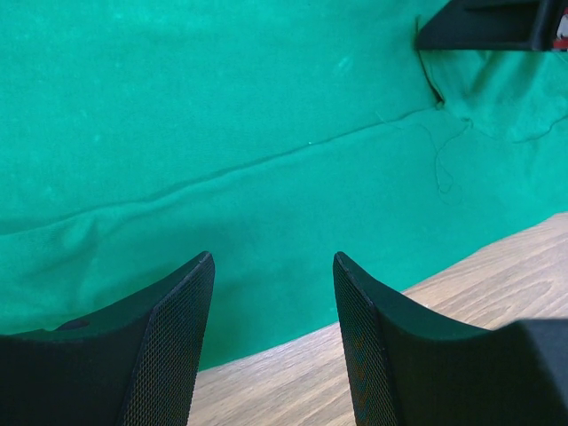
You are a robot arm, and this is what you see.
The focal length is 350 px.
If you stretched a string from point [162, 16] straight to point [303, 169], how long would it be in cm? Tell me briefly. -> Around 11.1 centimetres, point to point.
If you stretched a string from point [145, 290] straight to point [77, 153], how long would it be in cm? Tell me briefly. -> Around 9.7 centimetres, point to point.
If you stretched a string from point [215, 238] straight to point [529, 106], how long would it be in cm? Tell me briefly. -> Around 30.8 centimetres, point to point.
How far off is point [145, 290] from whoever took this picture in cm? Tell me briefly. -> Approximately 10.1 centimetres.
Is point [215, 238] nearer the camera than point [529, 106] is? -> yes
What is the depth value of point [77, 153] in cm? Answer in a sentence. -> The camera is 16.0 centimetres from point [77, 153].
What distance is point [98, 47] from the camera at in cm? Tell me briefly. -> 16.6 centimetres.
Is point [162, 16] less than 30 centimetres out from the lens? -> yes
